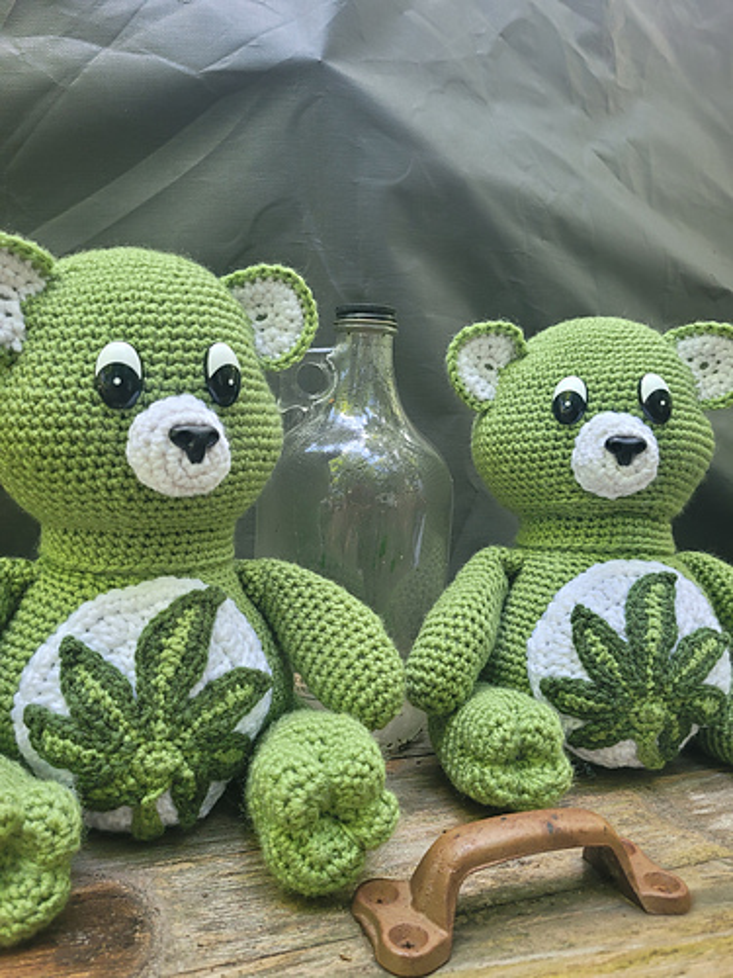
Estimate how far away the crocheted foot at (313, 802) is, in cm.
31.2
